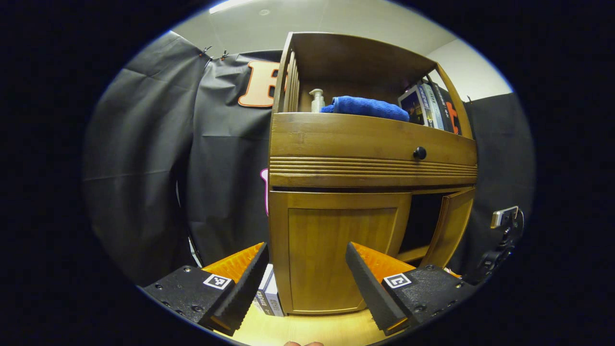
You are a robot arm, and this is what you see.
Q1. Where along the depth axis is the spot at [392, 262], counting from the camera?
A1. about 3.5 in

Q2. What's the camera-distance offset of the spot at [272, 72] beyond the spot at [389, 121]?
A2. about 13.9 in

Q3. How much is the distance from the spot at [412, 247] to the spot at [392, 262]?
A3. about 15.2 in

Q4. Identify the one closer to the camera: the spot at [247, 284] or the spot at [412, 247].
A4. the spot at [247, 284]

